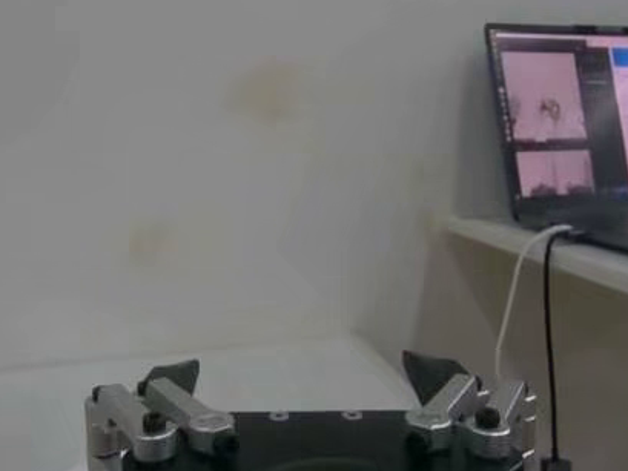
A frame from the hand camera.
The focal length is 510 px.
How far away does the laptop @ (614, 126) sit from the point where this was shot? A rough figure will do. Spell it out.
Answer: twenty-eight inches
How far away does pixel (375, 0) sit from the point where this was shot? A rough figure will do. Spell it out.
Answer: twenty-six inches
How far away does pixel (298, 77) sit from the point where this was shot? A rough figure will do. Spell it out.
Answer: twenty-five inches
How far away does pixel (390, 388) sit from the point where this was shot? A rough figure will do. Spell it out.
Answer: twenty-two inches
